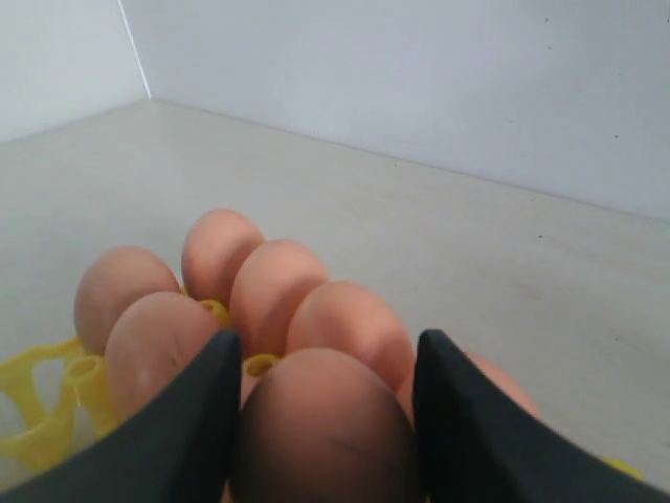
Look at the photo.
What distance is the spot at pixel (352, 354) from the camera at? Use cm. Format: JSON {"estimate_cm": 10.2}
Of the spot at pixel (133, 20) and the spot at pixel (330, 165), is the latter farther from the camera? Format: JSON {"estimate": false}
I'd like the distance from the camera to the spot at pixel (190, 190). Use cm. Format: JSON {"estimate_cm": 44.9}
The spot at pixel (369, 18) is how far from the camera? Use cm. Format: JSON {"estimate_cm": 40.4}
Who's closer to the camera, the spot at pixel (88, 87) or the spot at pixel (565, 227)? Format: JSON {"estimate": "spot at pixel (565, 227)"}
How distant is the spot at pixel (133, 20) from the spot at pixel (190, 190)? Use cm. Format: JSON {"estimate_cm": 38.5}
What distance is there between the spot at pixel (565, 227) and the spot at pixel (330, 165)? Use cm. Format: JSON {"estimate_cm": 20.9}
